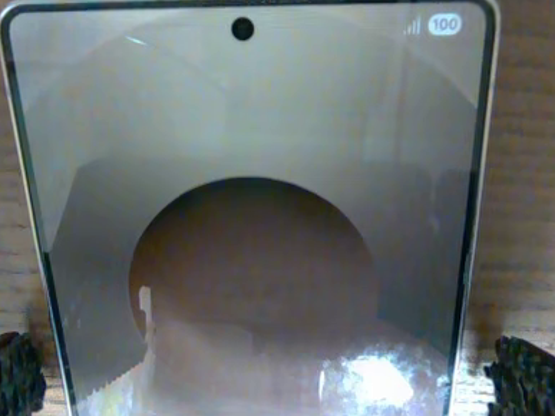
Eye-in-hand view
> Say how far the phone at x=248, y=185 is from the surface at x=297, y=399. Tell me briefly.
distance from the phone at x=248, y=185 to the surface at x=297, y=399 is roughly 4.7 centimetres
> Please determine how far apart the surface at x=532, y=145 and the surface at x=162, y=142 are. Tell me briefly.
Going straight from the surface at x=532, y=145 to the surface at x=162, y=142 covers 6.7 centimetres.
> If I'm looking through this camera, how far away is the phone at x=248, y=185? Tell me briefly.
The phone at x=248, y=185 appears at a camera distance of 8.0 centimetres.
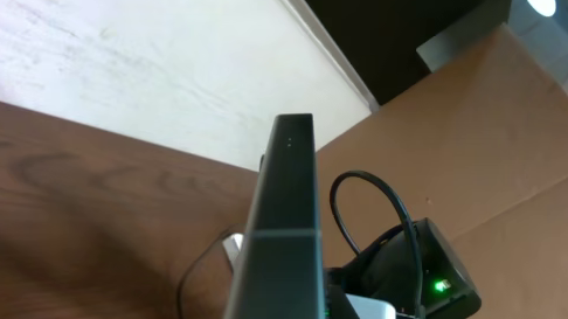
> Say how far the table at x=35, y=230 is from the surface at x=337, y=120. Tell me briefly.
distance from the table at x=35, y=230 to the surface at x=337, y=120 is roughly 76.5 centimetres
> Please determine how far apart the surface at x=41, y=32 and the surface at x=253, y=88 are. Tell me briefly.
Going straight from the surface at x=41, y=32 to the surface at x=253, y=88 covers 35.8 centimetres.
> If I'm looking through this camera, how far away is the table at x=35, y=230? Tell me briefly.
The table at x=35, y=230 appears at a camera distance of 44.6 centimetres.
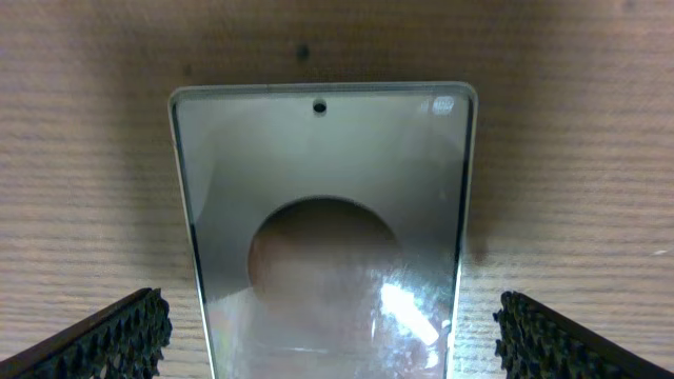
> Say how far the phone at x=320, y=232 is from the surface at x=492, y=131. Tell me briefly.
distance from the phone at x=320, y=232 to the surface at x=492, y=131 is roughly 5.6 centimetres
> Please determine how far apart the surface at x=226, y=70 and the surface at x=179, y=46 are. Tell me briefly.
Going straight from the surface at x=226, y=70 to the surface at x=179, y=46 covers 1.3 centimetres.
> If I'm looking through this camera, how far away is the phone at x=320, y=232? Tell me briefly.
The phone at x=320, y=232 appears at a camera distance of 9.8 centimetres.
